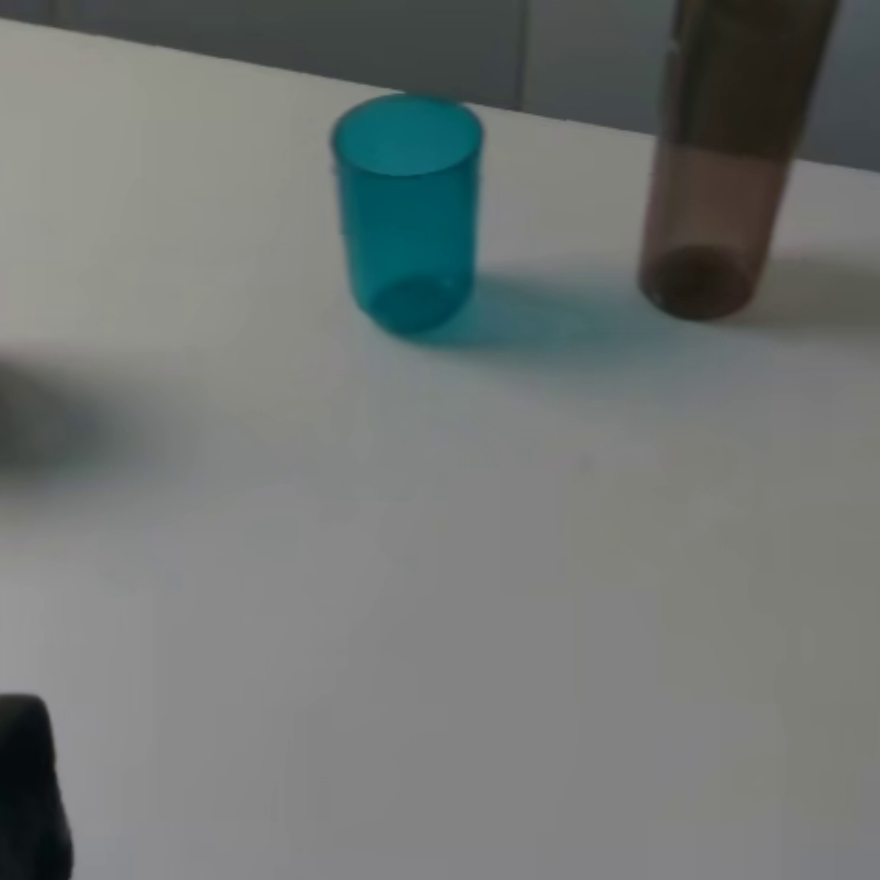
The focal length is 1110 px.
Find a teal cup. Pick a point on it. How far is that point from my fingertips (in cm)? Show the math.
Where the fingertips would meet: at (476, 720), depth ~ 12.0 cm
Teal cup: at (406, 209), depth ~ 40.7 cm
Ahead = object depth - fingertip depth = 40.7 - 12.0 = 28.7 cm
Right of the fingertips ~ -2.0 cm
Down from the fingertips ~ -11.5 cm
Straight-line distance = sqrt(ahead**2 + right**2 + down**2) = sqrt(28.7**2 + (-2.0)**2 + (-11.5)**2) = 31.0 cm
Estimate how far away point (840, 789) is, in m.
0.322
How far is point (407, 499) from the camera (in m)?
0.391
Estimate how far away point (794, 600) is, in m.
0.364
